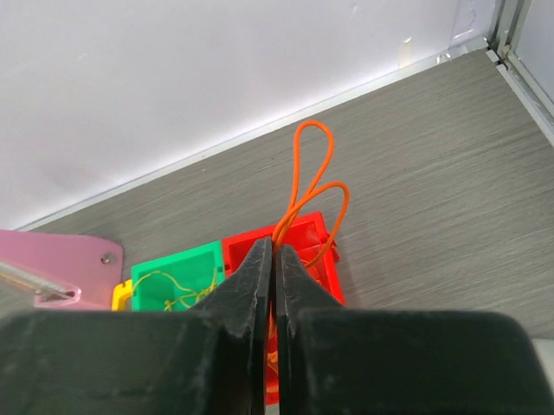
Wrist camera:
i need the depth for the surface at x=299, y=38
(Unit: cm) 47.0
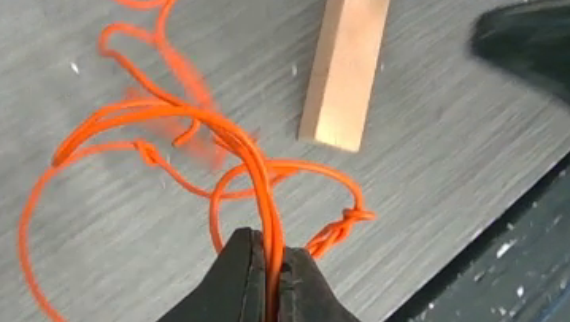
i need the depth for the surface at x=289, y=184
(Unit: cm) 30.3
